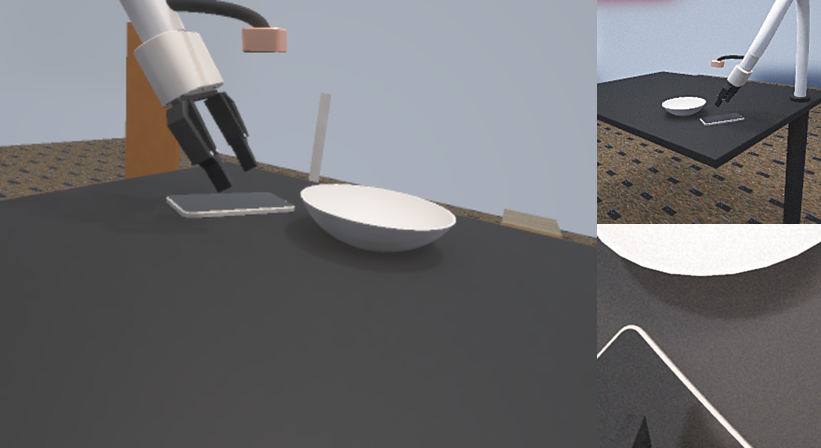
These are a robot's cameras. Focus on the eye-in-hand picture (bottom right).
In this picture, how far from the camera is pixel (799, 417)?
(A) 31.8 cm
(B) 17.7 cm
(B) 17.7 cm
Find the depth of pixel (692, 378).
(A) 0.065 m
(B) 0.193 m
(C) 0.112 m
(B) 0.193 m
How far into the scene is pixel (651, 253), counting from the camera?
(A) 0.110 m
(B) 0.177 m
(B) 0.177 m
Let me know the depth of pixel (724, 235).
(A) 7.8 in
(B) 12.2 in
(A) 7.8 in
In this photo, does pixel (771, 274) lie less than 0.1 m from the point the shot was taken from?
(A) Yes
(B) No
(B) No
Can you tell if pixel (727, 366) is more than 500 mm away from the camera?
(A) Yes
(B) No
(B) No
